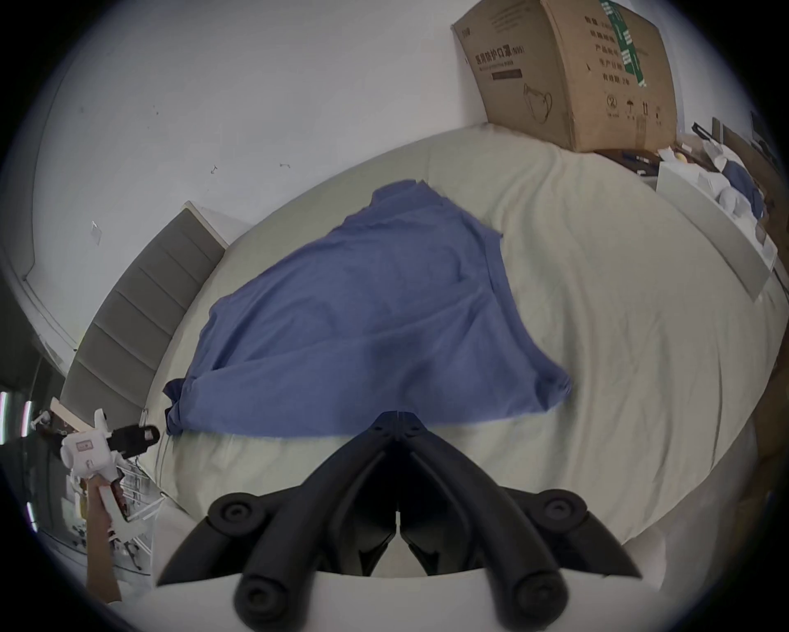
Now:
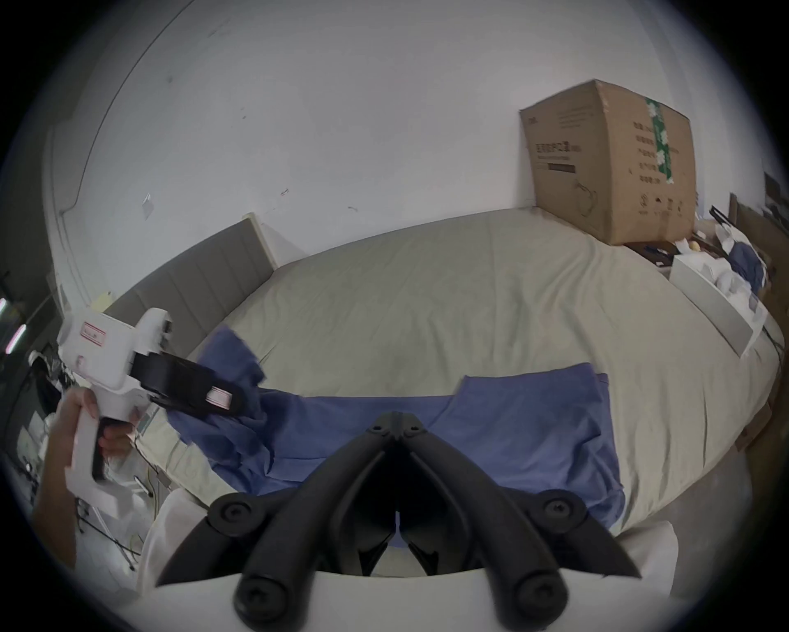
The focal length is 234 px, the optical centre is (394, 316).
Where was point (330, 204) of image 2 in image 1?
[261, 167]
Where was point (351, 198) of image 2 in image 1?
[281, 155]
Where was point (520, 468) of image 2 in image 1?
hidden
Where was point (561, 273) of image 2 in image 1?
[511, 188]
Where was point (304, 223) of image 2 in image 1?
[241, 194]
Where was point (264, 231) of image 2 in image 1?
[205, 214]
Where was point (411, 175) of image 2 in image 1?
[339, 114]
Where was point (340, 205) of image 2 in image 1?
[272, 165]
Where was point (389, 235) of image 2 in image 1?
[327, 183]
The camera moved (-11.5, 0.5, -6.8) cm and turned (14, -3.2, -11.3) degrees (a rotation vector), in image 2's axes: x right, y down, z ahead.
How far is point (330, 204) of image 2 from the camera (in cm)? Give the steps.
In image 1: (261, 167)
Lens distortion: too large to triangulate
Depth ≈ 108.6 cm
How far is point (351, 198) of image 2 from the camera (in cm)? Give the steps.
In image 1: (281, 155)
Lens distortion: too large to triangulate
Depth ≈ 106.4 cm
